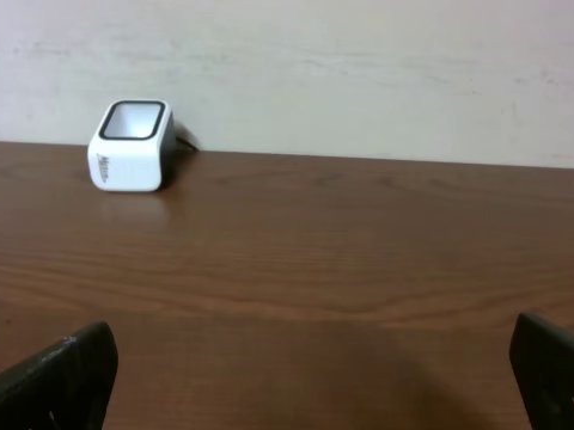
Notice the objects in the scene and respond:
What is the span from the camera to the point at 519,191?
1.670 ft

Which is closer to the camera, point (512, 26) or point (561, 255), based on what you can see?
point (561, 255)

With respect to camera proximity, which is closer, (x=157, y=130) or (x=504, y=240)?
(x=504, y=240)

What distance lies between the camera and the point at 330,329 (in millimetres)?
309

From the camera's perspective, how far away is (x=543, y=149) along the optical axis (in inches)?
22.36

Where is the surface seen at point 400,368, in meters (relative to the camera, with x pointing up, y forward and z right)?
(-0.111, 0.277, 0.082)

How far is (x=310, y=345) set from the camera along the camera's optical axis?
0.296 meters

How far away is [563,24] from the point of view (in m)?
0.485

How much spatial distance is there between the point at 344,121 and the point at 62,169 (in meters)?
0.410

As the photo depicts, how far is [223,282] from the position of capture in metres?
0.357

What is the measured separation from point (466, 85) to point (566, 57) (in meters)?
0.132

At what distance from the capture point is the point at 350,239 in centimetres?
41.5

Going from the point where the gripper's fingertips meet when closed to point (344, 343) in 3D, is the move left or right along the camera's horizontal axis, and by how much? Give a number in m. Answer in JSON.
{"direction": "right", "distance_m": 0.040}

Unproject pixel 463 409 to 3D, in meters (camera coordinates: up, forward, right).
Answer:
(-0.128, 0.249, 0.117)

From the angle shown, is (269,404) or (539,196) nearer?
(269,404)

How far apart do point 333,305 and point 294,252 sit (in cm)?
8.1

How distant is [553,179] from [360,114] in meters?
0.296

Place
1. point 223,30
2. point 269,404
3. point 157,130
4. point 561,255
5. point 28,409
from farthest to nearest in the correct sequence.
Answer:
1. point 223,30
2. point 157,130
3. point 561,255
4. point 269,404
5. point 28,409

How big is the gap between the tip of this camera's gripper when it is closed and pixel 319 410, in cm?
18.3

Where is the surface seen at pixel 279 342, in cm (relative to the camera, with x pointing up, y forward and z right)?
(-9.8, 29.8, -0.6)

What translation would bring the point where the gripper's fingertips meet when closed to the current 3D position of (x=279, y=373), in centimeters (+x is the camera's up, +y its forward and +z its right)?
(-7.8, 18.1, -1.0)

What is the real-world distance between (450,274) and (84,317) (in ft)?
1.069

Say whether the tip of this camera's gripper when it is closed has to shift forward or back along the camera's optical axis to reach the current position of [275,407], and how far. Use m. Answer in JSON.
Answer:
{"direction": "forward", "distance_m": 0.159}

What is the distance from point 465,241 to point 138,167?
0.391 m

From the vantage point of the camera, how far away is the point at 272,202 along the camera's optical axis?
0.480 metres

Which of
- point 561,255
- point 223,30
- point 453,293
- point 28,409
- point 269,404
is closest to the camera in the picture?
point 28,409

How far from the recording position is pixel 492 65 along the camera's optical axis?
1.698ft
